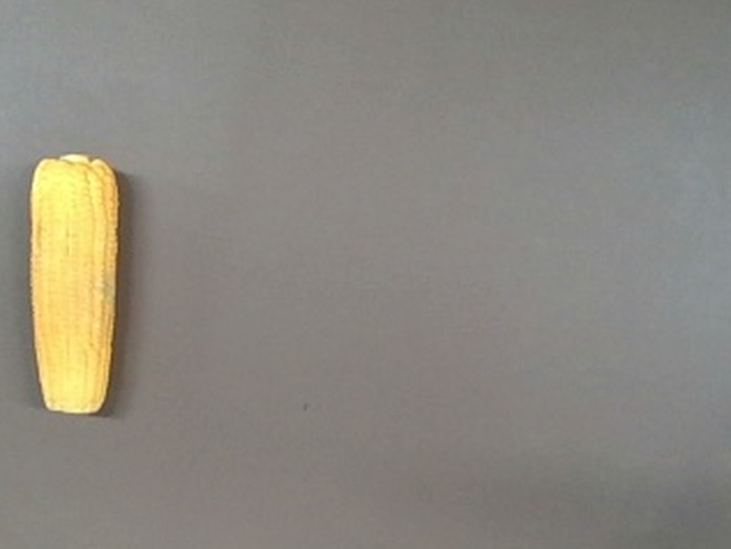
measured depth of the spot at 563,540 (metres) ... 0.590
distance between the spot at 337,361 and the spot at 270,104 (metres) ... 0.166
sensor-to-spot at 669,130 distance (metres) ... 0.585
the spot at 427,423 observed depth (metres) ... 0.579
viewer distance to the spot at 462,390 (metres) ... 0.580
